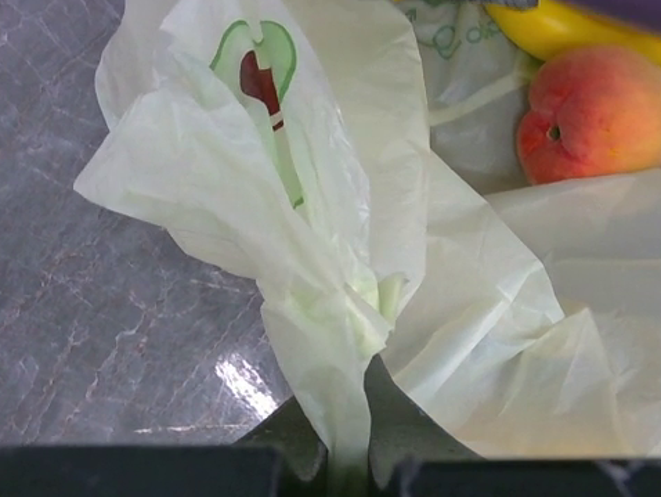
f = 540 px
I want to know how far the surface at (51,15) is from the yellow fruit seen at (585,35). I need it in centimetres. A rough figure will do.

about 29 centimetres

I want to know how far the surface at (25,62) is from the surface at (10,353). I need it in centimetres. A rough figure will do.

about 16 centimetres

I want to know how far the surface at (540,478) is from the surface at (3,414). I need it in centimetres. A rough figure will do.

about 35 centimetres

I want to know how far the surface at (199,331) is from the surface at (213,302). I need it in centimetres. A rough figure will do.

about 2 centimetres

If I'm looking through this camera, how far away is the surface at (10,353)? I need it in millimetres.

about 305 millimetres

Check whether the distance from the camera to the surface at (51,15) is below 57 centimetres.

yes

